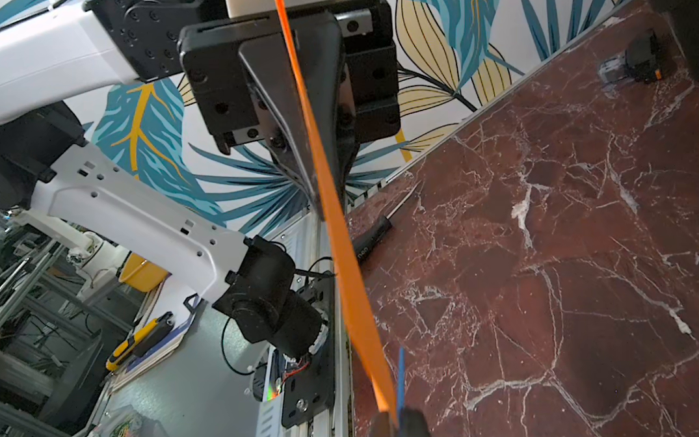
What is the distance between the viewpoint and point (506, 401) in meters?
0.37

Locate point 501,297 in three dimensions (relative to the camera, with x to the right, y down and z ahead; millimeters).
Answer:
(153, 72, 431)

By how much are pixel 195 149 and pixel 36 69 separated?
0.45 metres

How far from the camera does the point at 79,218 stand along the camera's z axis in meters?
0.45

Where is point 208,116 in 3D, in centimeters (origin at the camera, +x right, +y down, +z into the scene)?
(-6.7, -4.7, 21.7)

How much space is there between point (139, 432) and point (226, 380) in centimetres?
18.6

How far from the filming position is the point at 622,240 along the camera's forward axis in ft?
1.23

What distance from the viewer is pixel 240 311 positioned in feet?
1.63

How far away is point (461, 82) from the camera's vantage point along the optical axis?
72.2 centimetres

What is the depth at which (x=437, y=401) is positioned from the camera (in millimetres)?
415

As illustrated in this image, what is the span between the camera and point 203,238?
481 millimetres

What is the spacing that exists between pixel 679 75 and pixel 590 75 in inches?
4.40

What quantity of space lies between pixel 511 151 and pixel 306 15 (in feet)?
1.39

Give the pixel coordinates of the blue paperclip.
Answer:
[400, 373]

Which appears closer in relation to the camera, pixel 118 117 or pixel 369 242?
pixel 369 242

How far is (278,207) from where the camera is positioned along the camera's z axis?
2.819 feet

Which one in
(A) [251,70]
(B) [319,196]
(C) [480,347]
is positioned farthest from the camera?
(C) [480,347]

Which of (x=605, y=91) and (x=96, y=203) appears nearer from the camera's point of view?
(x=96, y=203)
